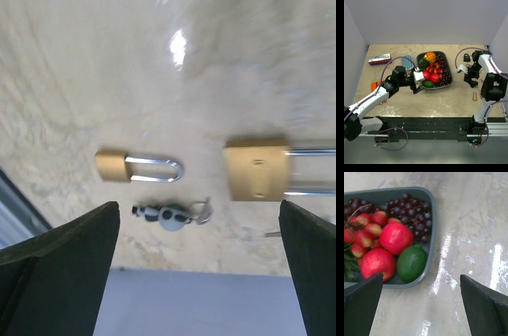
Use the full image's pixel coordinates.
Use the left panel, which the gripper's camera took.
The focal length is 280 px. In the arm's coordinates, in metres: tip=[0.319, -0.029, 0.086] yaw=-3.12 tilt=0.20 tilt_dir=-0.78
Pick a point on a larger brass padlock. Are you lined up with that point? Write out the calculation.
Larger brass padlock: pixel (258, 170)
Where the gripper would land: (213, 128)
Offset right in the image ≈ 0.035 m
Offset up in the image ≈ -0.025 m
Image right, in the arm's axes = (cos(yaw), sin(yaw)) = (cos(-3.12), sin(-3.12)) = (-1.000, -0.022)
Image up, in the arm's axes = (-sin(yaw), cos(yaw)) = (0.022, -1.000)
Move = offset right × image right + offset up × image up = 0.035 × (-1.000, -0.022) + (-0.025) × (0.022, -1.000) = (-0.036, 0.024) m
Goal = tip + move = (0.319, -0.029) + (-0.036, 0.024) = (0.283, -0.005) m
Length of the move = √((-0.036)² + 0.024²) = 0.043 m
Lined up (within 0.02 m)? 0.043 ≥ 0.02, so no
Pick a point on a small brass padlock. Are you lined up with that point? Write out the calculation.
Small brass padlock: pixel (110, 166)
Where the gripper would land: (213, 128)
Offset right in the image ≈ -0.090 m
Offset up in the image ≈ -0.045 m
Image right, in the arm's axes = (cos(yaw), sin(yaw)) = (cos(-3.12), sin(-3.12)) = (-1.000, -0.022)
Image up, in the arm's axes = (-sin(yaw), cos(yaw)) = (0.022, -1.000)
Move = offset right × image right + offset up × image up = -0.090 × (-1.000, -0.022) + (-0.045) × (0.022, -1.000) = (0.089, 0.047) m
Goal = tip + move = (0.319, -0.029) + (0.089, 0.047) = (0.408, 0.018) m
Length of the move = √(0.089² + 0.047²) = 0.101 m
Lined up (within 0.02 m)? 0.101 ≥ 0.02, so no
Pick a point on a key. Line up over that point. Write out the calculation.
Key: pixel (203, 212)
Where the gripper would land: (213, 128)
Offset right in the image ≈ -0.008 m
Offset up in the image ≈ -0.100 m
Image right, in the arm's axes = (cos(yaw), sin(yaw)) = (cos(-3.12), sin(-3.12)) = (-1.000, -0.022)
Image up, in the arm's axes = (-sin(yaw), cos(yaw)) = (0.022, -1.000)
Move = offset right × image right + offset up × image up = -0.008 × (-1.000, -0.022) + (-0.100) × (0.022, -1.000) = (0.006, 0.100) m
Goal = tip + move = (0.319, -0.029) + (0.006, 0.100) = (0.325, 0.071) m
Length of the move = √(0.006² + 0.100²) = 0.100 m
Lined up to begin with (within 0.02 m)? 0.100 ≥ 0.02, so no
